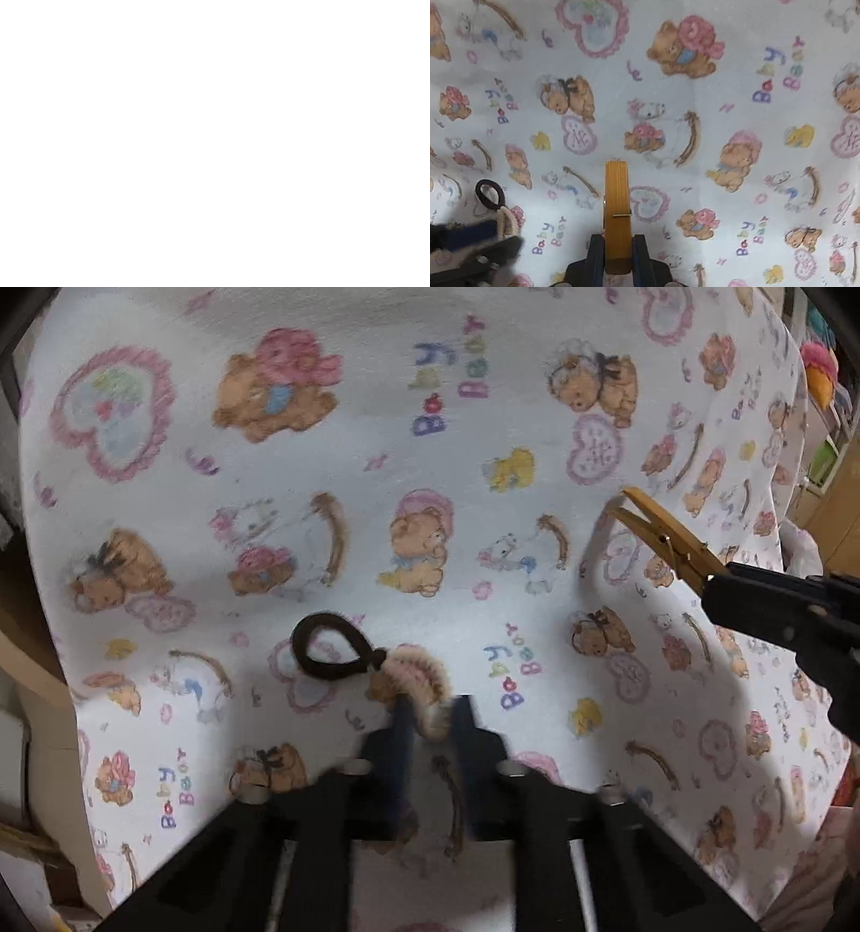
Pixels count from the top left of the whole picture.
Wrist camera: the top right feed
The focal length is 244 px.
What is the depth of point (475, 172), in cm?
20.8
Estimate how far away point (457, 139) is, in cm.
17.3
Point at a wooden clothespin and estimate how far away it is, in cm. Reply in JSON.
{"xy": [617, 216], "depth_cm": 12.5}
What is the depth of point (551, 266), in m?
0.181
